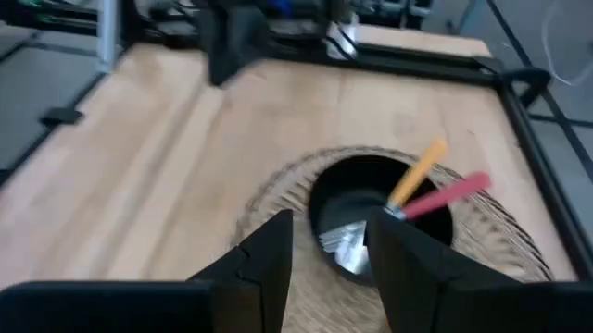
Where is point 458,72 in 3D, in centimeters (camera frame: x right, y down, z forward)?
(31.3, -18.6, 57.9)

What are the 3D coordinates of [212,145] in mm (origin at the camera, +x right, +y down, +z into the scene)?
(-127, -33, 447)

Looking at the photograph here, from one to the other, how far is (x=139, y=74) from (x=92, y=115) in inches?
4.66

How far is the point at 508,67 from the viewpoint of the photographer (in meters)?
0.58

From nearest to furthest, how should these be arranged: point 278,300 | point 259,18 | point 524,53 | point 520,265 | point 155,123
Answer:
1. point 278,300
2. point 259,18
3. point 520,265
4. point 155,123
5. point 524,53

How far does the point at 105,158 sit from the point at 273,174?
0.24 m

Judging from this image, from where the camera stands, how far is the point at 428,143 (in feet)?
1.56

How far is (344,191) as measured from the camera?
0.39 meters

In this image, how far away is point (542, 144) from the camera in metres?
0.46

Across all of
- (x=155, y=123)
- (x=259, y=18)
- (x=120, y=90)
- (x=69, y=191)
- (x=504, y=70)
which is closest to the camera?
(x=259, y=18)

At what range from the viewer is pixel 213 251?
0.35 m

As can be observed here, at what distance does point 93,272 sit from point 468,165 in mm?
515

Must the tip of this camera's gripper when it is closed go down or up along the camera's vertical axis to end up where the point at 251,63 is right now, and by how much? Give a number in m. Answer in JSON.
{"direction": "up", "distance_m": 0.129}

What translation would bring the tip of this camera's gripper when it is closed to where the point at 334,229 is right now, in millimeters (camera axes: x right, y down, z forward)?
(35, 57, 257)

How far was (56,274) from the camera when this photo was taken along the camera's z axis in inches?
12.65

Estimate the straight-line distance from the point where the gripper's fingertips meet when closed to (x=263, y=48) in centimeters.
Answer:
25.8

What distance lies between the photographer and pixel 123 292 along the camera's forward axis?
0.04 meters

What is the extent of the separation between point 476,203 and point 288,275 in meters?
0.40

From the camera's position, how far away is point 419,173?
34.4cm

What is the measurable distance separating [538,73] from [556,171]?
21.9cm

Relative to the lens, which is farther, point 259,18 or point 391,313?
point 259,18

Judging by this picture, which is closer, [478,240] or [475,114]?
[478,240]

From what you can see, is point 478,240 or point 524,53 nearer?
point 478,240

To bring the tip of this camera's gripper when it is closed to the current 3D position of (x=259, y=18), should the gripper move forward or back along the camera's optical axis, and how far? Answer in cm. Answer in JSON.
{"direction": "forward", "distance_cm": 18.8}

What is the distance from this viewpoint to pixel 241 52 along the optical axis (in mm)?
299

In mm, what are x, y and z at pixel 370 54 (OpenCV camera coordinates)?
(146, -230, 602)

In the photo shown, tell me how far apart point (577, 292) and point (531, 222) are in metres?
0.46
